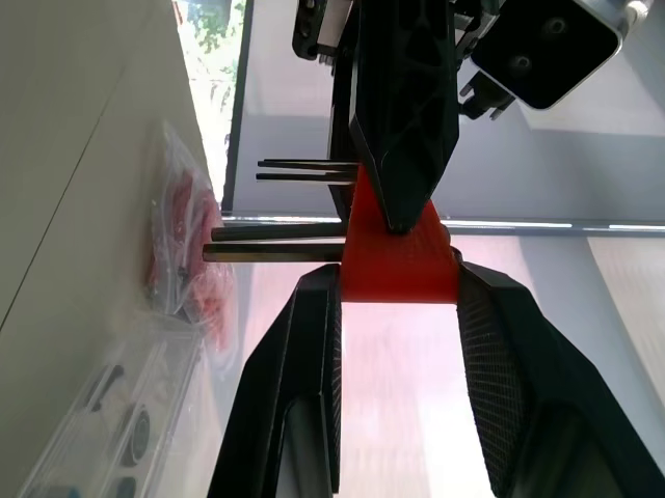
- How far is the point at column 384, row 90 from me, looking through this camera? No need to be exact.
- 9 cm or so.
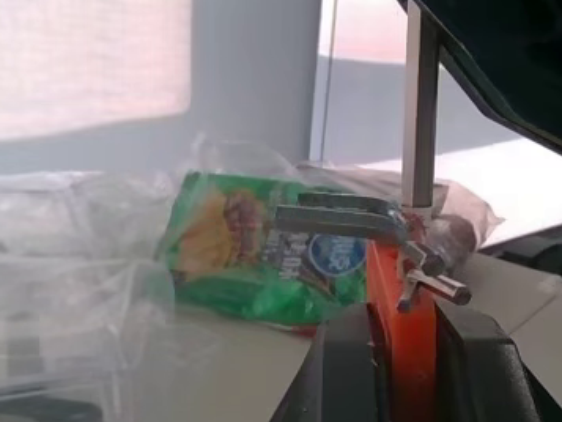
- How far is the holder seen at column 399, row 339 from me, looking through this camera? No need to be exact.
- 8 cm or so.
